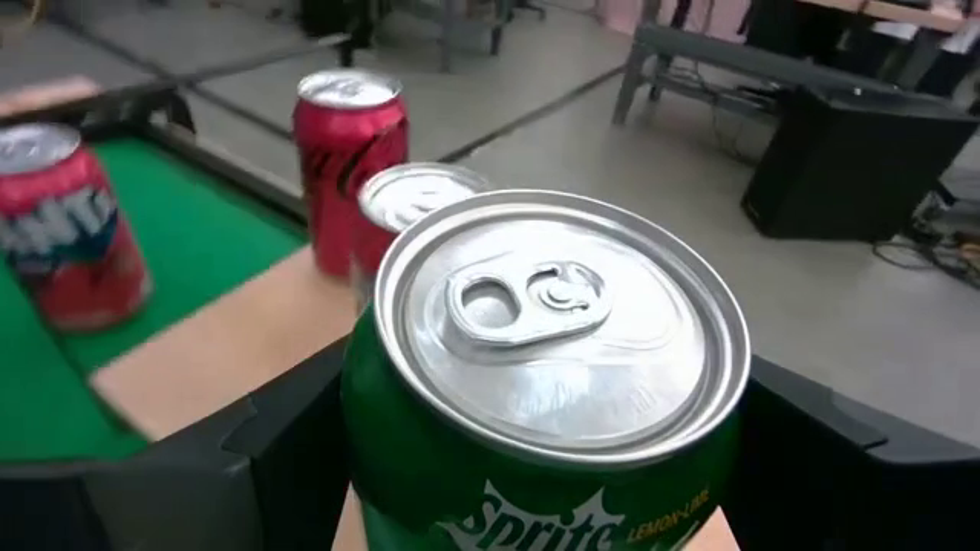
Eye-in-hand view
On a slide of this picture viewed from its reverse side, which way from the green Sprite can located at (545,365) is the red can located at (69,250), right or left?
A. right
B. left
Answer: A. right
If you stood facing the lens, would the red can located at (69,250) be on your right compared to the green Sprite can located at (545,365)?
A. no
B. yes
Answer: B. yes
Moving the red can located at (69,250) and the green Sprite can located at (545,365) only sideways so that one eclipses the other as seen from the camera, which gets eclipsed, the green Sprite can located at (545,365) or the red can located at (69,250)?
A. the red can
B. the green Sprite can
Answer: A. the red can
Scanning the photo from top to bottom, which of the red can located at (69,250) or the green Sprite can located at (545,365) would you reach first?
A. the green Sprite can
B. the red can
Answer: B. the red can
